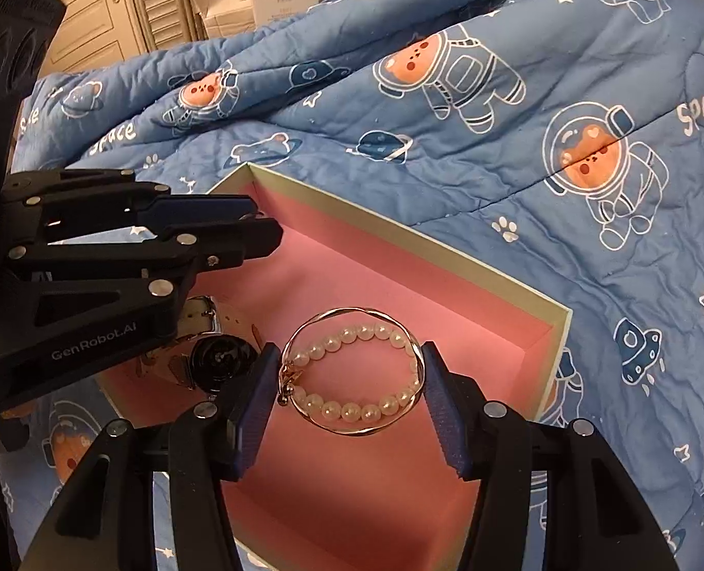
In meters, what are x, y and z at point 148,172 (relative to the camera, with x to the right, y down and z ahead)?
(-0.192, -0.103, 0.240)

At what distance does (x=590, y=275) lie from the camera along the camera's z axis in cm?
17.7

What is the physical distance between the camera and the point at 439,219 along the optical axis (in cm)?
21.1

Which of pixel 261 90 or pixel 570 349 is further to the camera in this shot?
pixel 261 90

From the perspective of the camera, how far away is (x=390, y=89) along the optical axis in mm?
203

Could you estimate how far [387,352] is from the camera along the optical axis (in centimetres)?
16.2

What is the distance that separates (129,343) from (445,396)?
9.0 centimetres

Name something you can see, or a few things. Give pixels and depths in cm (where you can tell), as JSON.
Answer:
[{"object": "pink-lined box", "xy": [452, 253], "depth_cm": 13.8}, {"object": "large gold bangle", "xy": [318, 319]}, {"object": "pearl bracelet", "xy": [349, 409]}, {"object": "beige strap", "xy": [195, 325], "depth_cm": 11.5}]

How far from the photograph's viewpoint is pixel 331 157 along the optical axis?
0.24m

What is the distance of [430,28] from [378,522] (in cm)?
36.3

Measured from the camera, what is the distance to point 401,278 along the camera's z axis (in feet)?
0.59

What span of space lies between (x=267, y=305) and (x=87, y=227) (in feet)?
0.36

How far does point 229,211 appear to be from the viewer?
14.0 cm

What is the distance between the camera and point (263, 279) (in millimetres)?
189

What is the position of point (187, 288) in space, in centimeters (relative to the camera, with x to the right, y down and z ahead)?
(-5.2, 0.1, 9.0)

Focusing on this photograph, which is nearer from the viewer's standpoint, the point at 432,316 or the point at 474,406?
the point at 474,406

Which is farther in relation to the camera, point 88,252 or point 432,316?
point 432,316

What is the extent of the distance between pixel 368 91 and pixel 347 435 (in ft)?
0.77
